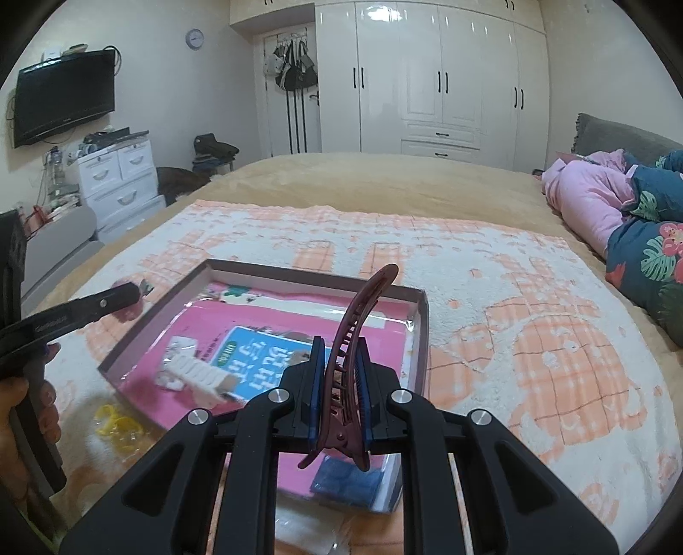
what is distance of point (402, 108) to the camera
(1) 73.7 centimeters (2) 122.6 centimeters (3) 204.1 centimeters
3
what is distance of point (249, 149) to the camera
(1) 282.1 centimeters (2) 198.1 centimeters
1
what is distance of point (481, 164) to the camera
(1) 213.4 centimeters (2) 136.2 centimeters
1
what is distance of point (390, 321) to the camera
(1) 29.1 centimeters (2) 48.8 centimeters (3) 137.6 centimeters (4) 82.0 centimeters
1
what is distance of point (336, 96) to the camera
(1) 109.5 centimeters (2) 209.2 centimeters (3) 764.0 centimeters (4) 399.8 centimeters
2
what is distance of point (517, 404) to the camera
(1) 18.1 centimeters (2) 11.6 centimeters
1
